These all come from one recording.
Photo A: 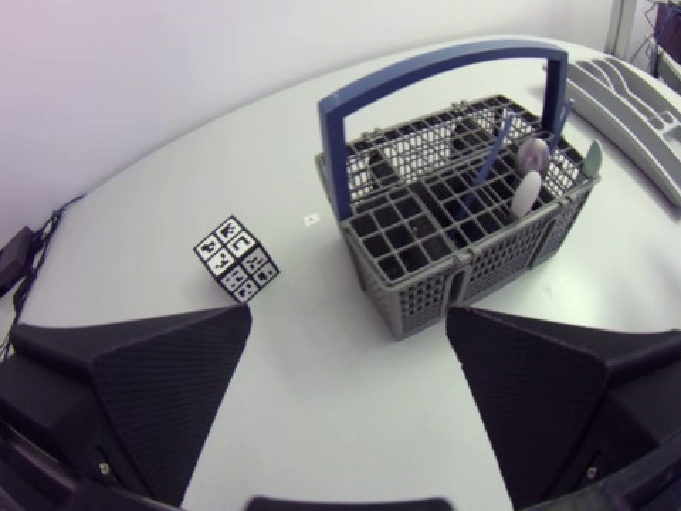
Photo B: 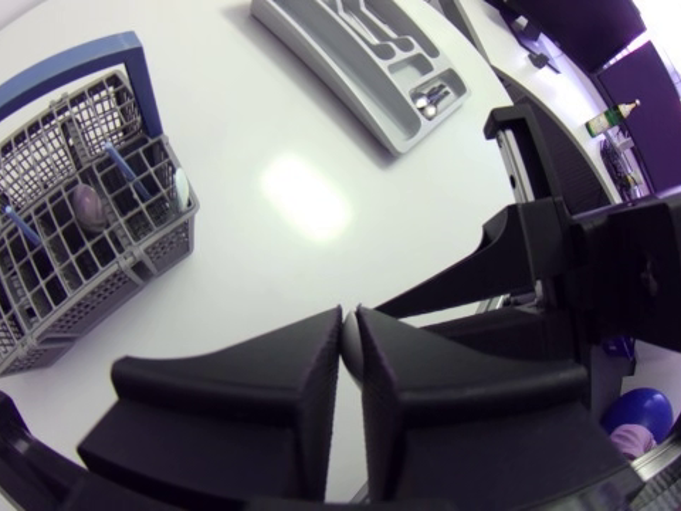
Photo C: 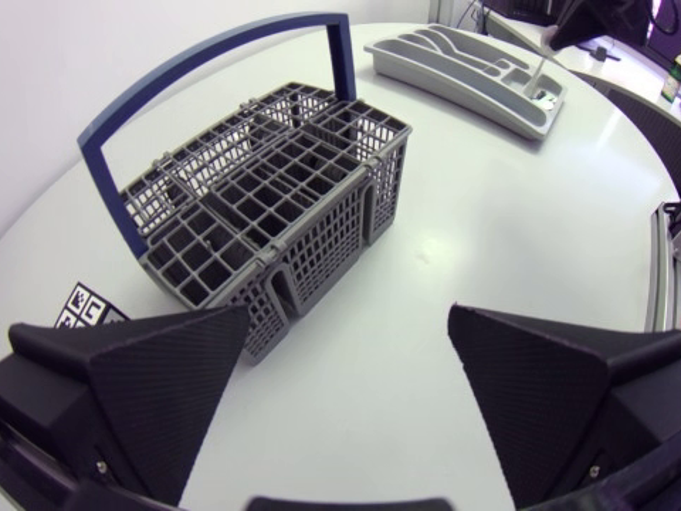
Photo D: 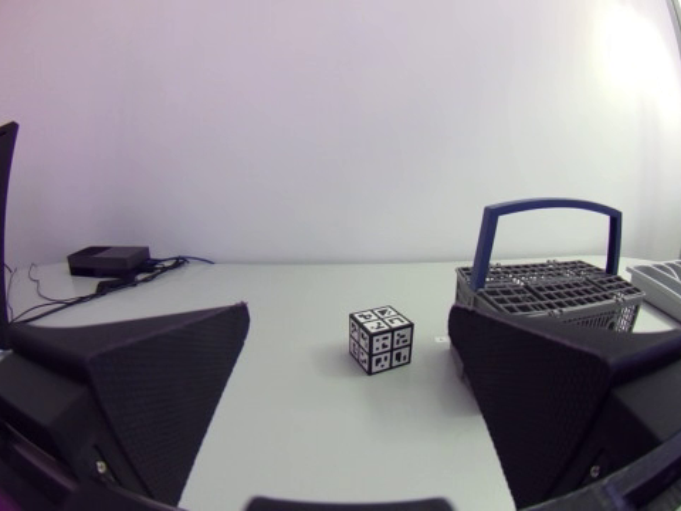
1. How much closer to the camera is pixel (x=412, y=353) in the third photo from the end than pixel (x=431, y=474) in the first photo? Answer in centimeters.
16.2 cm
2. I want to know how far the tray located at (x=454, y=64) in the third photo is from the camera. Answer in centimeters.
48.4 cm
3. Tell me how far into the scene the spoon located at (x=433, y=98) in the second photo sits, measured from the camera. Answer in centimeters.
49.6 cm
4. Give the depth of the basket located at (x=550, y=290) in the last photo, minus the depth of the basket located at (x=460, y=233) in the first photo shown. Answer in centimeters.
9.9 cm
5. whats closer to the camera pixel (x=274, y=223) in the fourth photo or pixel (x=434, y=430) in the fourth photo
pixel (x=434, y=430) in the fourth photo
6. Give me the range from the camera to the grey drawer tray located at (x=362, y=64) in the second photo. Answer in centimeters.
42.0 cm
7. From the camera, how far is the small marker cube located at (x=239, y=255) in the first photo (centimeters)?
30.8 cm
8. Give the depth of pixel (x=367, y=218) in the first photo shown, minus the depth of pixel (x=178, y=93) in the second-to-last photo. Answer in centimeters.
-32.6 cm
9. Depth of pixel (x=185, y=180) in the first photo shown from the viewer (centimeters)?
49.9 cm
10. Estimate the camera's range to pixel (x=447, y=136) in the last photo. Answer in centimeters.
72.7 cm
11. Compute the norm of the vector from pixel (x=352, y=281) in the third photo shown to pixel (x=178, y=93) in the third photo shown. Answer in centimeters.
56.5 cm
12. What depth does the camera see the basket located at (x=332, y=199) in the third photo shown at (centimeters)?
20.1 cm
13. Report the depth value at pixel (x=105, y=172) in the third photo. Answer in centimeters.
13.3 cm
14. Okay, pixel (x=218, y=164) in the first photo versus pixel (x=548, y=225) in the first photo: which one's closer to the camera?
pixel (x=548, y=225) in the first photo
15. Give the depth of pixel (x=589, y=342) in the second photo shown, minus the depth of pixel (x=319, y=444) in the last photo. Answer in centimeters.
-16.9 cm
